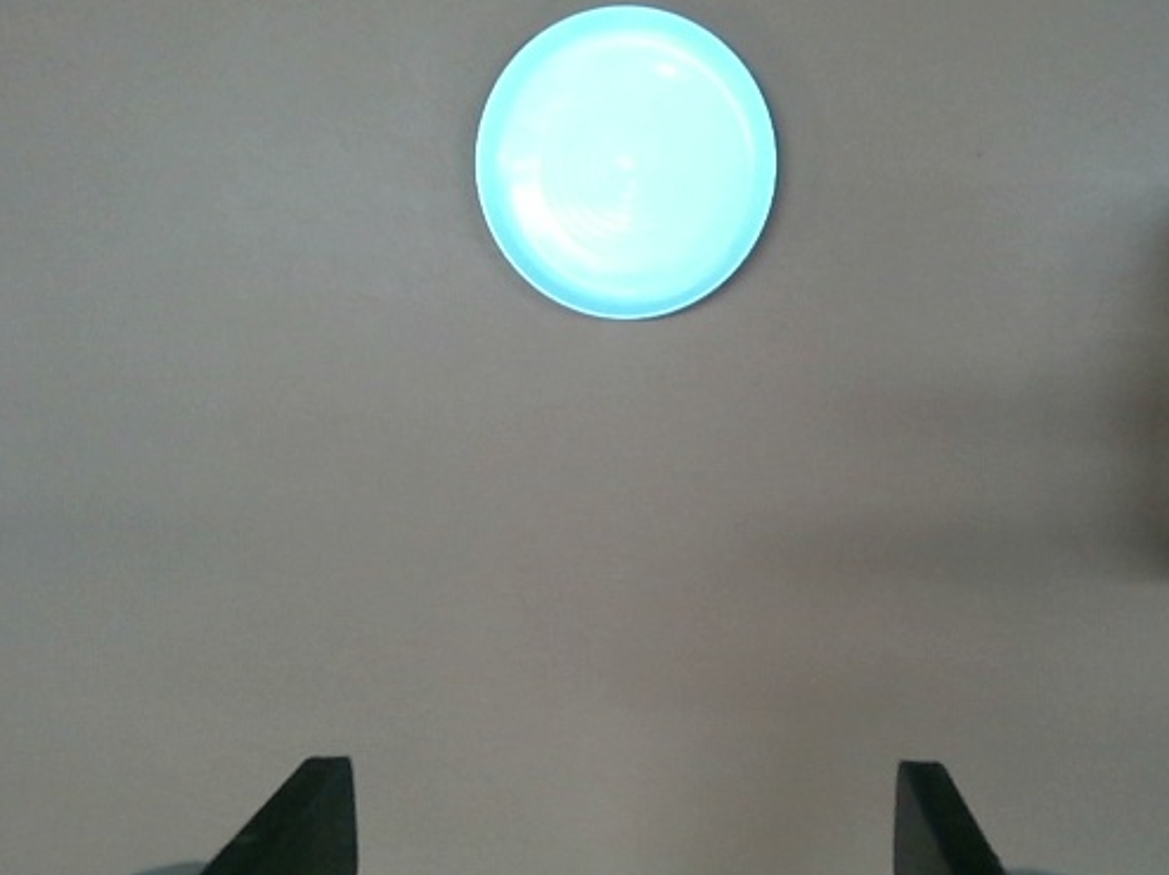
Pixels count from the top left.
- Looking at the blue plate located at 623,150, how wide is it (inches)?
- 7.3 in
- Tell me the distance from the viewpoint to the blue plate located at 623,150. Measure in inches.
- 22.5 in
